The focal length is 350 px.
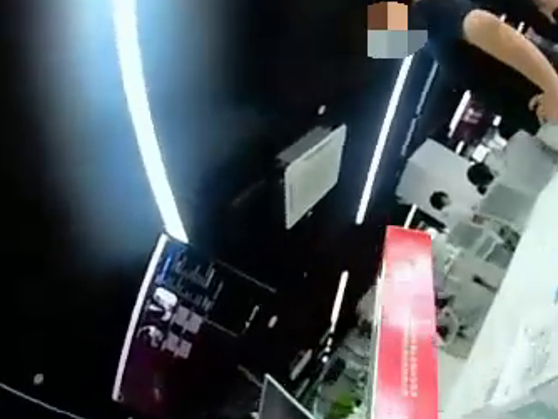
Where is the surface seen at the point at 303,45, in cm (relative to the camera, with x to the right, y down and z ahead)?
(10.2, -140.3, 281.9)

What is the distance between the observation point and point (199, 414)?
0.96m

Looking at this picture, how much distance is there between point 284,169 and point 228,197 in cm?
57.4

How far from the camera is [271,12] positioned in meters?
2.41

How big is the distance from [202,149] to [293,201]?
4.122ft

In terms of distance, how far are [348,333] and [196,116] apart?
4.31 m

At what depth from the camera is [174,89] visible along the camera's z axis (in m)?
2.24

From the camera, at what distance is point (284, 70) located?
9.350 ft

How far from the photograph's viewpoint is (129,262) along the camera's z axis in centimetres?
253.6

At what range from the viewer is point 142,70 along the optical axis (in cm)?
163.0

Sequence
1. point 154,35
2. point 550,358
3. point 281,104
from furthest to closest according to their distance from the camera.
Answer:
point 281,104, point 154,35, point 550,358

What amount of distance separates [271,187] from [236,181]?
0.50 meters

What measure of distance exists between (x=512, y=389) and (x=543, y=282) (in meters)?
0.36

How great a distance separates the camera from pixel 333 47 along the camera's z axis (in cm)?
304.1

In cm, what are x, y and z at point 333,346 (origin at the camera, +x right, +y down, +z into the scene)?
(81.7, 218.3, 531.1)

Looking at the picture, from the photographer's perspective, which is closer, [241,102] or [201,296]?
[201,296]

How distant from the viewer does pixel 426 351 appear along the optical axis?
12.0 centimetres

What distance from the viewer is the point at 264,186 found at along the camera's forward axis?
3.50 metres

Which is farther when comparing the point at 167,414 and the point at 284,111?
the point at 284,111

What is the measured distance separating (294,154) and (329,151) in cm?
47.4

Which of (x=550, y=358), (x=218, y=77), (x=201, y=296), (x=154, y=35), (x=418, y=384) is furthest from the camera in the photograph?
(x=218, y=77)

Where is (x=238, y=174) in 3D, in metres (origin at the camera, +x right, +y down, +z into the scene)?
(-0.375, -0.317, 3.157)
